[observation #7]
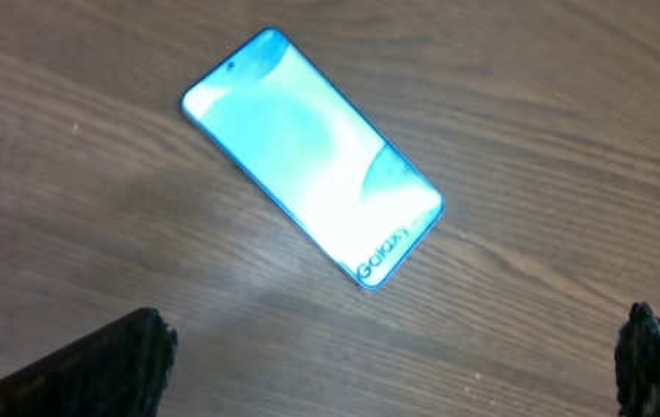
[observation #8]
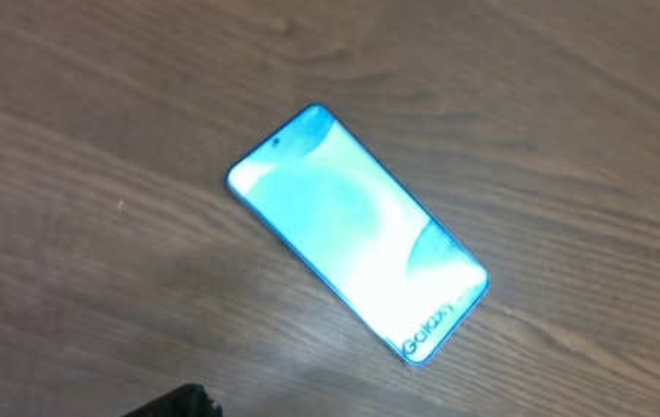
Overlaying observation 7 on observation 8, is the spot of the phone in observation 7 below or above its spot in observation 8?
Above
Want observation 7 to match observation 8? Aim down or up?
Up
